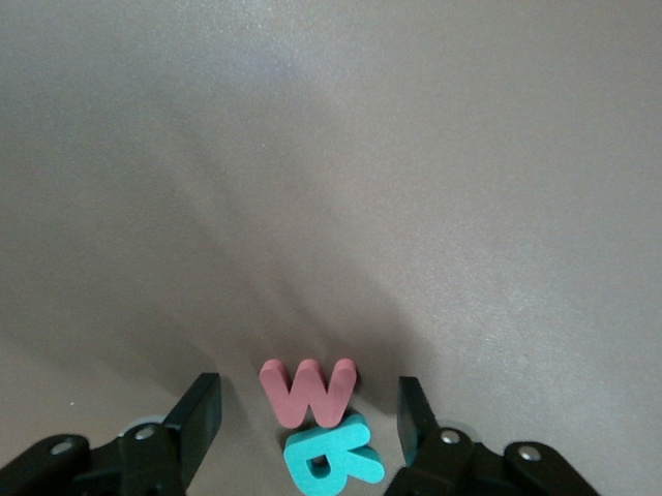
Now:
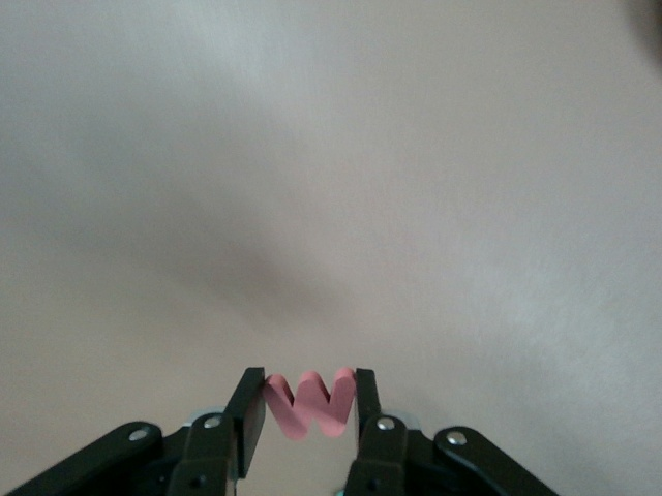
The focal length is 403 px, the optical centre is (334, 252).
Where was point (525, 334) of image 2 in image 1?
[636, 215]
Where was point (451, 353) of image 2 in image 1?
[513, 228]
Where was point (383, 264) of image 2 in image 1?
[432, 54]
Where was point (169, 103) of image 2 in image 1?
out of view
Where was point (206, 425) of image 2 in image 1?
on the gripper
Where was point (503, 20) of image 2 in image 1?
out of view
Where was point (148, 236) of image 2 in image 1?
out of view
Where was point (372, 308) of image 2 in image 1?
[400, 128]
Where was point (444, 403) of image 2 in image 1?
[485, 310]
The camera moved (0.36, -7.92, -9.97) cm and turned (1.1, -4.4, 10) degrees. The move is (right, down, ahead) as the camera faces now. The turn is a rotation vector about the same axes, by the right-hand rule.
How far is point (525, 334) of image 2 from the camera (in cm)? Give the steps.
Match in image 1: (636, 215)
Lens distortion: small
Corrected for the turn = (636, 215) rotated by (-1.1, 4.4, -10) degrees = (675, 163)
Disparity in y = 163 - 334 = -171 px
Pixels from centre = 163 - 252 = -89 px
Depth = (focal length · move down - pixels from centre · move ahead) / disparity = (403 · (-7.92) - (-89) · (-9.97)) / (-171) = (-3191.76 - 887.33) / (-171) = -4079.09 / (-171) = 23.9 cm
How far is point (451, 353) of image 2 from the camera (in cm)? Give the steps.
Match in image 1: (513, 228)
Lens distortion: small
Corrected for the turn = (513, 228) rotated by (-1.1, 4.4, -10) degrees = (544, 200)
Disparity in y = 200 - 353 = -153 px
Pixels from centre = 200 - 252 = -52 px
Depth = (focal length · move down - pixels from centre · move ahead) / disparity = (403 · (-7.92) - (-52) · (-9.97)) / (-153) = (-3191.76 - 518.44) / (-153) = -3710.2 / (-153) = 24.2 cm
